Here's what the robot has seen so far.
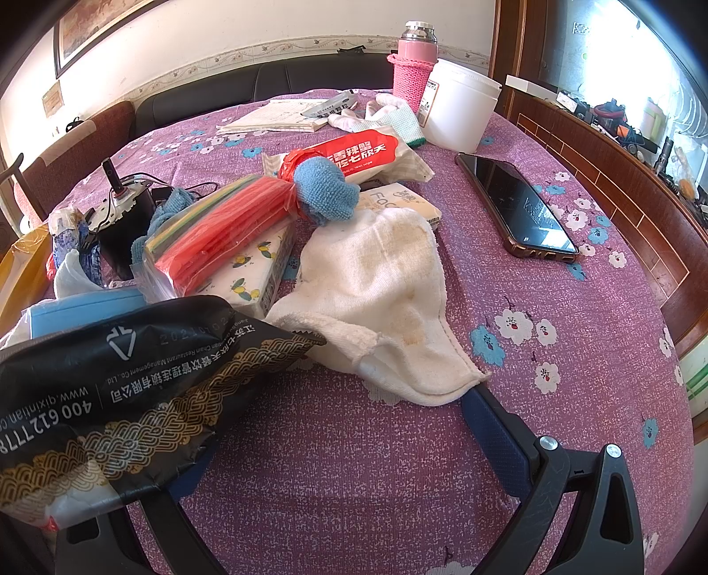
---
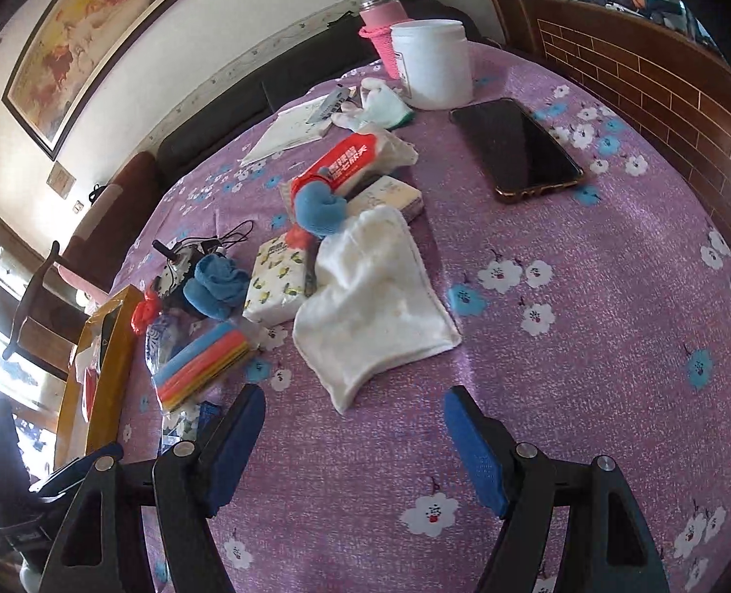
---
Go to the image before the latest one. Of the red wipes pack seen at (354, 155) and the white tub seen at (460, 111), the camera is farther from the white tub.
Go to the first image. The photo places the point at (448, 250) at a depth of 161 millimetres.
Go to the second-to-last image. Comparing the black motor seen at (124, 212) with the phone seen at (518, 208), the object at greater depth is the phone.
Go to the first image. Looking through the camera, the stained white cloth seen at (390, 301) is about 116 millimetres away.
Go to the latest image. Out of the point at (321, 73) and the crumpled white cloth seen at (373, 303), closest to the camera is the crumpled white cloth seen at (373, 303).
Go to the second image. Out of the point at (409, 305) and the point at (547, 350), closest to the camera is the point at (547, 350).
